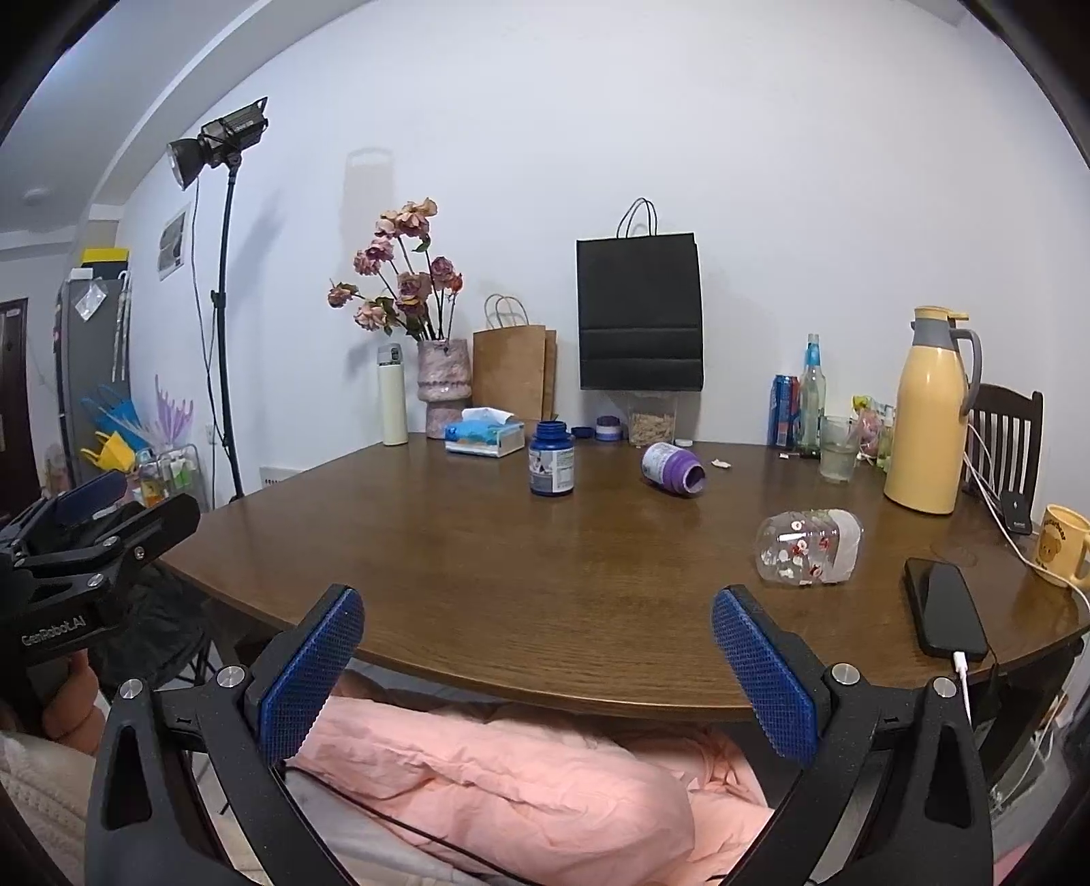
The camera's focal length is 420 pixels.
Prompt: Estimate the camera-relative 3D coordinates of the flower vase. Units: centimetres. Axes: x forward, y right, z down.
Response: (94.4, -21.6, -17.0)

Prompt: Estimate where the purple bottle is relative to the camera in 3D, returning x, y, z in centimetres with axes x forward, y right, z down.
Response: (55.5, 18.5, 0.4)

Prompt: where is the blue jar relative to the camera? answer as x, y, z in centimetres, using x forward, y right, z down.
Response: (55.8, 1.8, -2.0)

